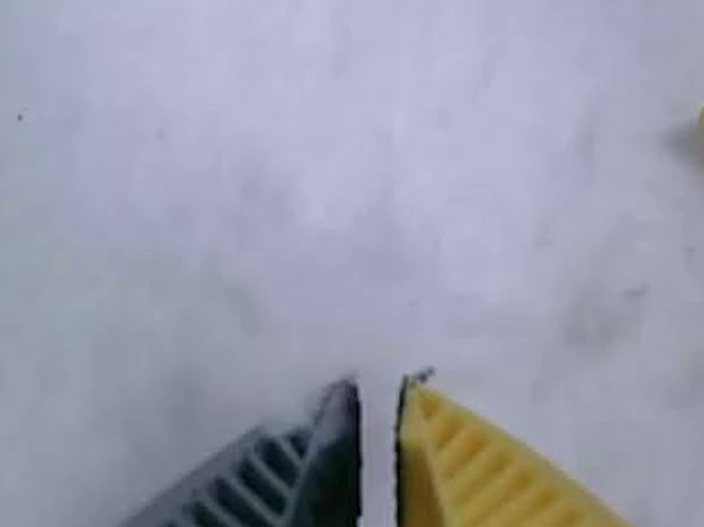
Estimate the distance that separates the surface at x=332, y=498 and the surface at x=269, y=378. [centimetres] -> Roughly 2.7cm.
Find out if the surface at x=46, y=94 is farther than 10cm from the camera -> Yes.
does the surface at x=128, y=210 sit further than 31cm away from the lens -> No.
